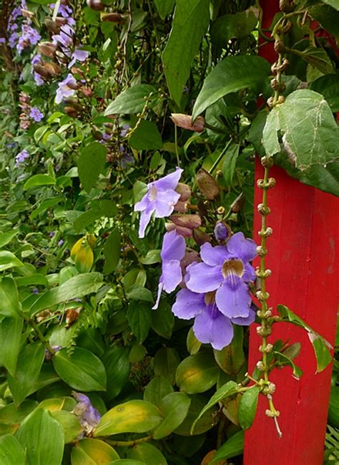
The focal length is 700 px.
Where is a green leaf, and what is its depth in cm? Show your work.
Location: (231, 79)
Endpoints: (193, 107), (264, 59)
Size in the image = √((264 − 193)² + (107 − 59)²) = 86 px
Real size ≈ 7.4 cm
Depth = focal length × real size ÷ size in the image = 700 × 7.4 ÷ 86 = 60.2 cm
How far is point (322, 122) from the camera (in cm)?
50.9
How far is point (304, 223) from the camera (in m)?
0.65
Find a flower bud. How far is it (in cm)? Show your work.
Location: (188, 122)
Endpoints: (170, 117), (203, 126)
Size in the image = √((203 − 170)² + (126 − 117)²) = 34 px
Real size ≈ 3.2 cm
Depth = focal length × real size ÷ size in the image = 700 × 3.2 ÷ 34 = 65.9 cm
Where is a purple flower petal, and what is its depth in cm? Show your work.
Location: (233, 298)
Endpoints: (229, 279), (237, 316)
Size in the image = √((237 − 229)² + (316 − 279)²) = 38 px
Real size ≈ 3.2 cm
Depth = focal length × real size ÷ size in the image = 700 × 3.2 ÷ 38 = 58.9 cm
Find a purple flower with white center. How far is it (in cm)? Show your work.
Location: (226, 274)
Endpoints: (226, 316), (232, 236)
Size in the image = √((232 − 226)² + (316 − 236)²) = 80 px
Real size ≈ 6.9 cm
Depth = focal length × real size ÷ size in the image = 700 × 6.9 ÷ 80 = 60.4 cm
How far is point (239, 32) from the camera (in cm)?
66.4
